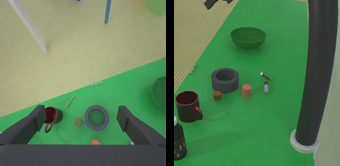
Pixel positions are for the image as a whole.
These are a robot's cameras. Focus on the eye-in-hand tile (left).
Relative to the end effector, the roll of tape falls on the right.
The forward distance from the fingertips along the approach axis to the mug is 25.9 centimetres.
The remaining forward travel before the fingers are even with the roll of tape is 20.4 centimetres.
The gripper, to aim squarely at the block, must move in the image down.
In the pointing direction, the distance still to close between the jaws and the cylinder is 15.1 centimetres.
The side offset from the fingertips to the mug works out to 15.4 centimetres to the left.
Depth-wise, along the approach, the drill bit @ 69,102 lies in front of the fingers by 30.4 centimetres.
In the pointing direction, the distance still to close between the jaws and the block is 21.6 centimetres.
